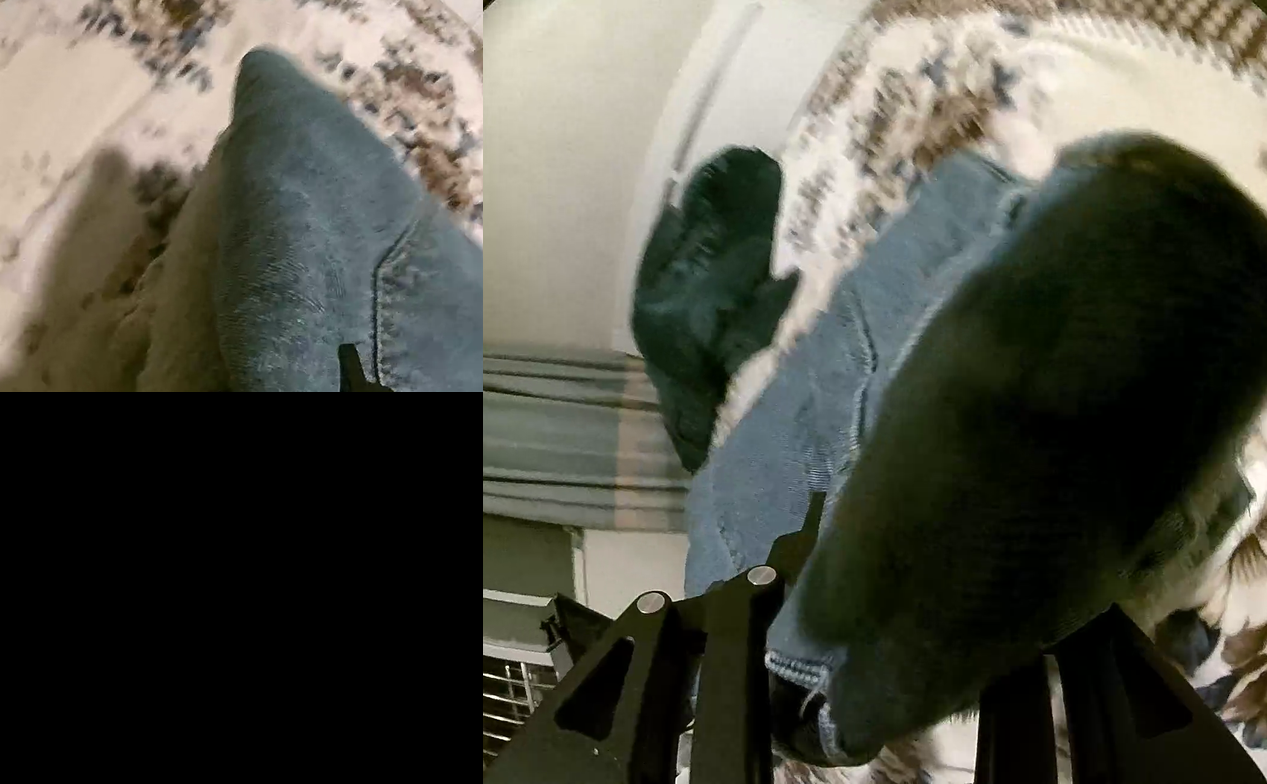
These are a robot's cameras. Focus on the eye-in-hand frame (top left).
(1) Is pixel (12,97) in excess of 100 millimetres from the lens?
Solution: yes
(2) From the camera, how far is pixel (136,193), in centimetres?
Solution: 26.1 centimetres
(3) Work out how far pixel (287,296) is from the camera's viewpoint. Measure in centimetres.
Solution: 9.1 centimetres
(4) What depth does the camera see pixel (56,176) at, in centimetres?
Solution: 24.1 centimetres
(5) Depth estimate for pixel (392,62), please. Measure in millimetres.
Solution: 552 millimetres
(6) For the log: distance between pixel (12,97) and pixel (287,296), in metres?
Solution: 0.271 metres
